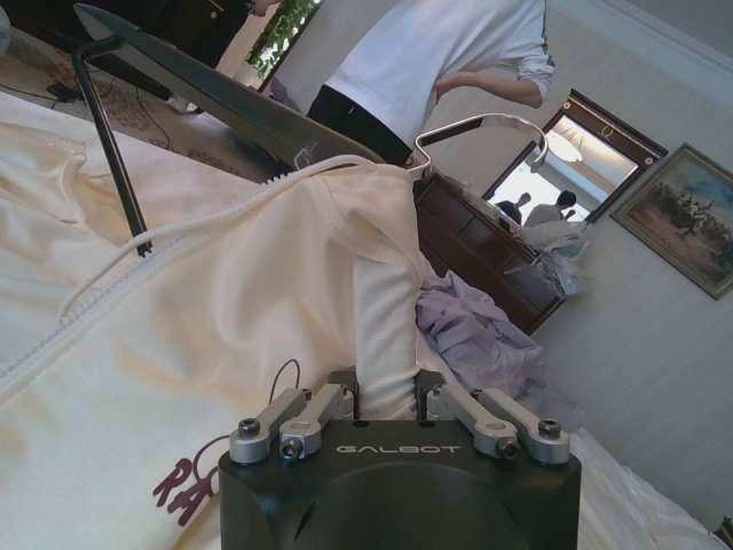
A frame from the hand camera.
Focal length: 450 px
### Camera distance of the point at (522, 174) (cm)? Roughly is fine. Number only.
317

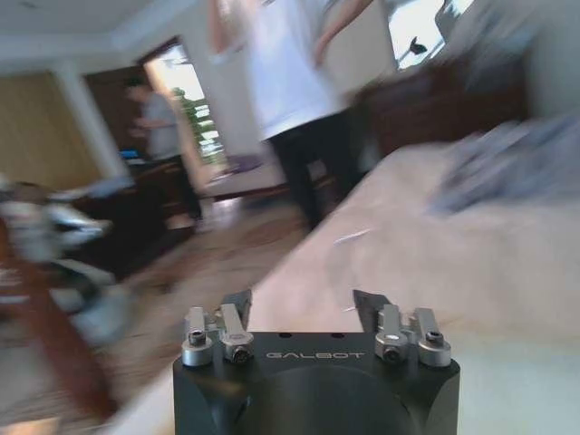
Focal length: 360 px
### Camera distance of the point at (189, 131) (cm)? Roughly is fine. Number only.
463

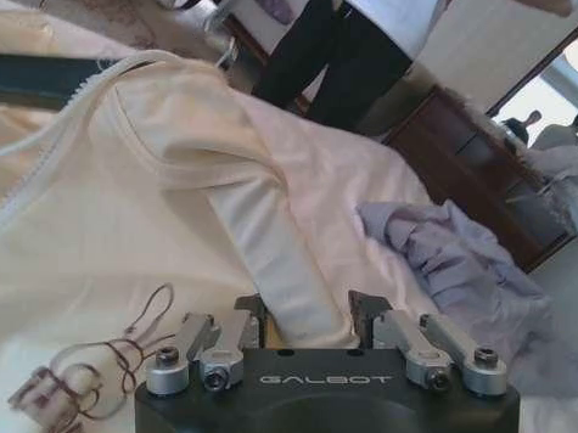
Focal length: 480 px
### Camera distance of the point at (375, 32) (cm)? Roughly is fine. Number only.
127

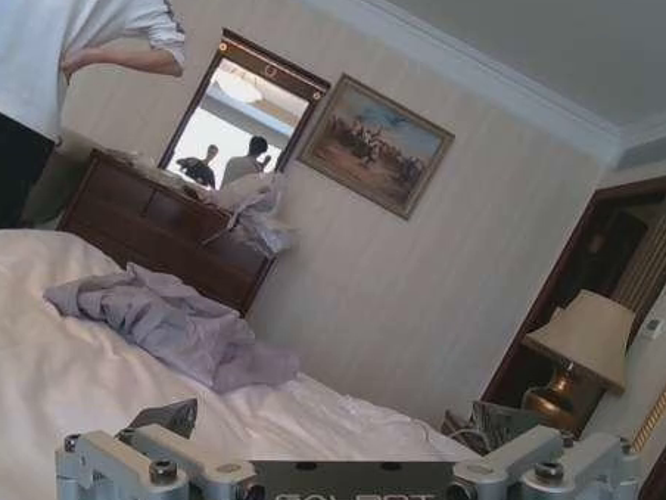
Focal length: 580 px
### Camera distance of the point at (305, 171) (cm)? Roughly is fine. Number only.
364

